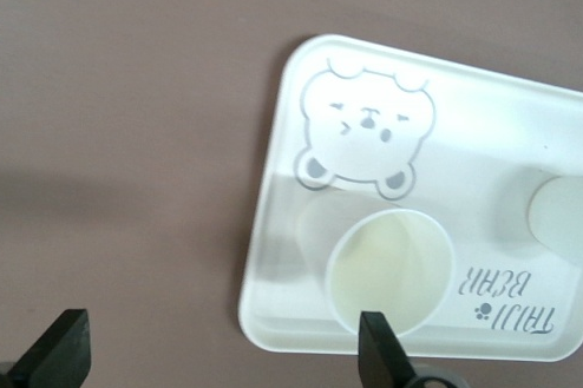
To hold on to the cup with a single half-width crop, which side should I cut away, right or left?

Left.

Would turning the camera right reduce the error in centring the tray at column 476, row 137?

Yes.

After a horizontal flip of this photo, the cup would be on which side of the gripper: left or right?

Left.

